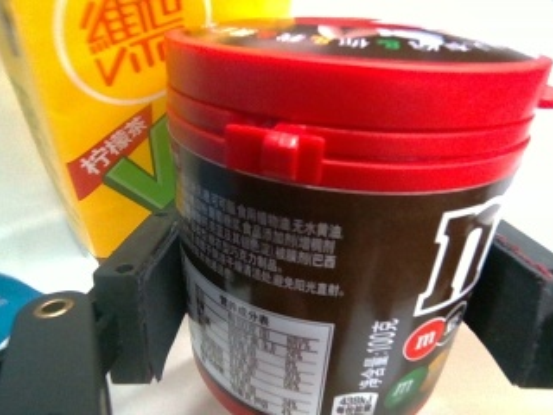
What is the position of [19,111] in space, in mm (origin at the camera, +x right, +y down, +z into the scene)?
(-82, -31, 120)

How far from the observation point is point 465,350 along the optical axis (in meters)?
0.117

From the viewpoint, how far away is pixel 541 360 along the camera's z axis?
0.066 metres

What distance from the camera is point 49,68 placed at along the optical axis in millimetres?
73

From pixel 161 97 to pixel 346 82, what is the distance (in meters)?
0.065

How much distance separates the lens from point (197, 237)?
63 mm

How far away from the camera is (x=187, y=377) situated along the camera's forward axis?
125 millimetres

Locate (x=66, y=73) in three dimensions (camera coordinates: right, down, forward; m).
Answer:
(-0.042, -0.027, 0.075)

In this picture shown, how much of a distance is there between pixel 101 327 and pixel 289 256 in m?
0.034

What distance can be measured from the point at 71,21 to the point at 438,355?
0.301 feet

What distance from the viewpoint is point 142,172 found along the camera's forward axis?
0.106 meters

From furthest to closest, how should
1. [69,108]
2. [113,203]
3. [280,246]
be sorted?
[113,203] → [69,108] → [280,246]

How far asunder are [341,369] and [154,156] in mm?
74

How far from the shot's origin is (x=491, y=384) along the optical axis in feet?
0.371

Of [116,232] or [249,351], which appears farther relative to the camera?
[116,232]

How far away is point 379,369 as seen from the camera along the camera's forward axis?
63mm

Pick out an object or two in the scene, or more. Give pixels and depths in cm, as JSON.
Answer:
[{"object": "red-lidded jar", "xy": [346, 217], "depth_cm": 4.9}]
